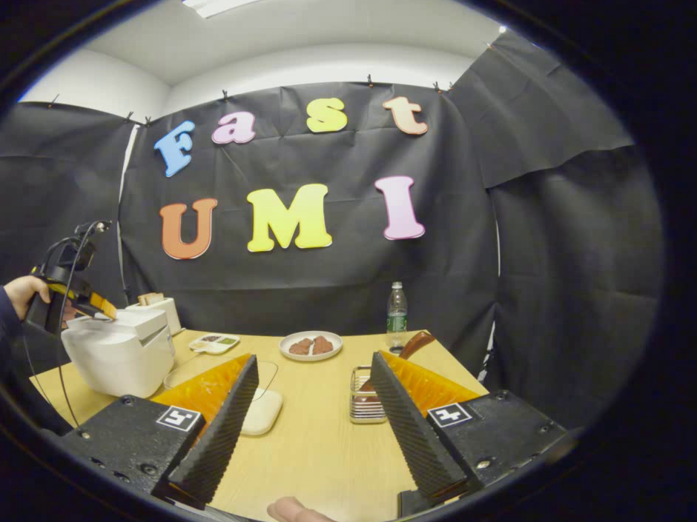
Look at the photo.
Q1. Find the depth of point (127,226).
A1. about 76.1 cm

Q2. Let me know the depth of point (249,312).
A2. about 91.9 cm

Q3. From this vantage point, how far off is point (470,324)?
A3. about 93.8 cm

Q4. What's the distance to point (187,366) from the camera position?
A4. about 51.0 cm

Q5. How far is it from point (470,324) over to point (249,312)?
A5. about 97.3 cm

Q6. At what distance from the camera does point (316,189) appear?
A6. about 98.7 cm

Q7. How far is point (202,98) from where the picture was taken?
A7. about 85.8 cm

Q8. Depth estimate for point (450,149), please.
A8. about 96.7 cm

